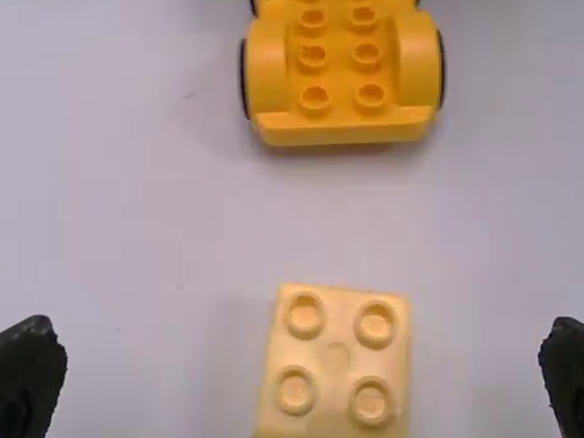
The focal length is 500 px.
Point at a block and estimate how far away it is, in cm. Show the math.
Position in the image: (332, 409)
Edges: (264, 375), (408, 380)
Size in pixels = √((408 - 264)² + (380 - 375)²) = 144 px
Real size ≈ 3.1 cm
Distance = focal length × real size / size in pixels = 500 × 3.1 / 144 = 10.8 cm
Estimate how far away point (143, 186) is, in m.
0.16
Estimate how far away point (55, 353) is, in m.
0.09
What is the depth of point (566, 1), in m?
0.19
